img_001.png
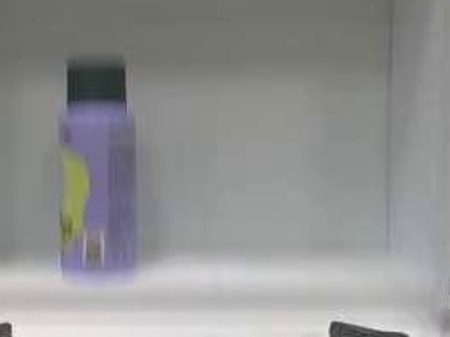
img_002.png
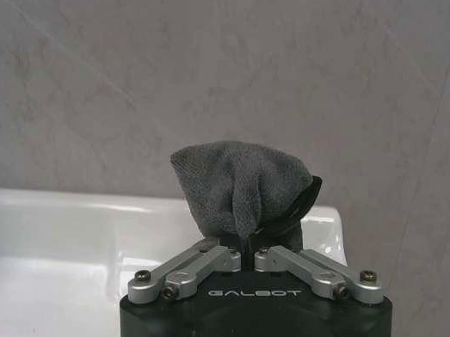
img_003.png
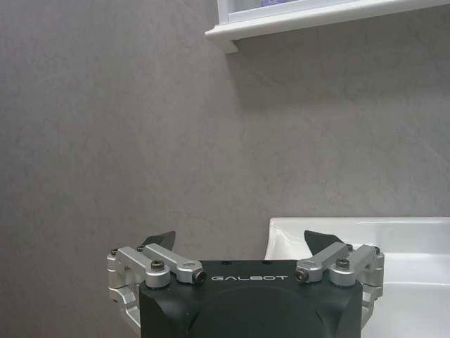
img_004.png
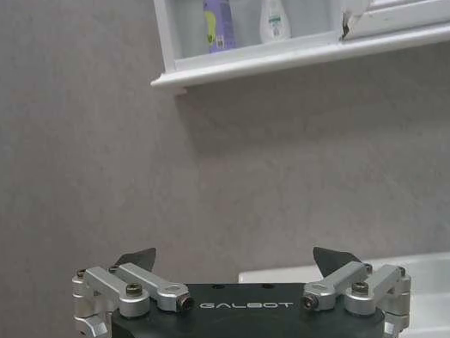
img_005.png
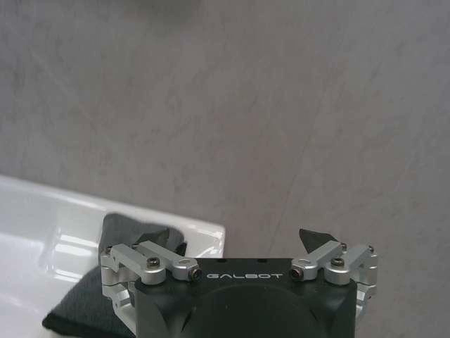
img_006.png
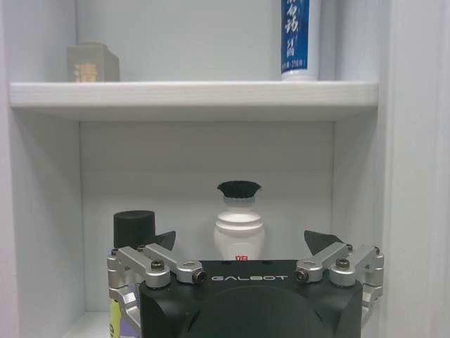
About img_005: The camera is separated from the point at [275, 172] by 416mm.
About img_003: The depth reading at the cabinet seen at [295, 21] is 413mm.
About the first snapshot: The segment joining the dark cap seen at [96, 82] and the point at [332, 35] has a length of 171mm.
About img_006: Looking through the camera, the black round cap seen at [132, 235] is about 226mm away.
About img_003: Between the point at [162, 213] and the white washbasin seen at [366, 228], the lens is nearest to the white washbasin seen at [366, 228].
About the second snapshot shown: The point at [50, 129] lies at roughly 331mm from the camera.
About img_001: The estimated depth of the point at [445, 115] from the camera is 365mm.
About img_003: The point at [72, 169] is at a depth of 723mm.
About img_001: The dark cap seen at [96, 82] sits 383mm from the camera.
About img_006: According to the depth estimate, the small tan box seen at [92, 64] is 220mm from the camera.
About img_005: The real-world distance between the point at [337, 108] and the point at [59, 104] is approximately 383mm.
